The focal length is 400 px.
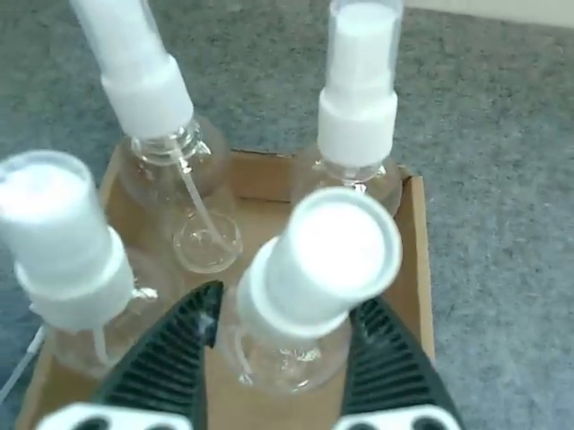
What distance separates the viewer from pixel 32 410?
0.147 meters

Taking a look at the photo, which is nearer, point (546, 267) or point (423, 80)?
point (546, 267)

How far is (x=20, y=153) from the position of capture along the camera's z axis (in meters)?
0.246

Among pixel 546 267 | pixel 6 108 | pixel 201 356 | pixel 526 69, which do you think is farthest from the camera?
pixel 526 69

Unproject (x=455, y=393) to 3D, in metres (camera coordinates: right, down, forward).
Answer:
(0.076, 0.086, 0.195)

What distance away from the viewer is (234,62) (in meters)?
0.288

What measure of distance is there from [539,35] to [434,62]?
0.094 meters

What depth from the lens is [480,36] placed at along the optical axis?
1.015ft

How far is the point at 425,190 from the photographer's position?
0.246 m

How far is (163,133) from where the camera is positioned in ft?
0.400

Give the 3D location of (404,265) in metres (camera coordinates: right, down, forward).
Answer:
(0.051, 0.024, 0.195)

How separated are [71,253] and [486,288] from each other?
0.205 m

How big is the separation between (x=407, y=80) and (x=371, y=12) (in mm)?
204

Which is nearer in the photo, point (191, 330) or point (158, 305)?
point (191, 330)

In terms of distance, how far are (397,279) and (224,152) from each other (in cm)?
10.7

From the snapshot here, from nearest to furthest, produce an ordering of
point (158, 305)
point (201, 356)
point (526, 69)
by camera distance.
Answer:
point (201, 356)
point (158, 305)
point (526, 69)

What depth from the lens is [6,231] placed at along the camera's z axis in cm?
7.2

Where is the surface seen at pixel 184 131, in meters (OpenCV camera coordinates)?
(-0.036, -0.027, 0.128)

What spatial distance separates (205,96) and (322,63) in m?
0.087

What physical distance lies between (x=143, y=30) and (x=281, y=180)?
0.396 ft

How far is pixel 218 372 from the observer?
0.194m

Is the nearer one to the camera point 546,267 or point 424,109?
point 546,267

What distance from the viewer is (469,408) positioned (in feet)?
0.630
